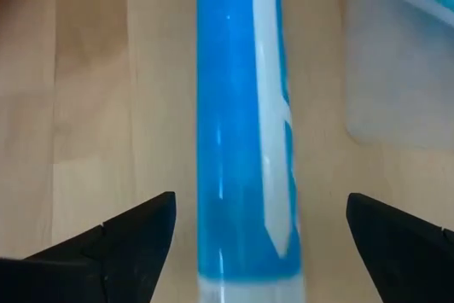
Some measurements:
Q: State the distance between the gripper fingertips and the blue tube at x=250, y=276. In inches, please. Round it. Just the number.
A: 1
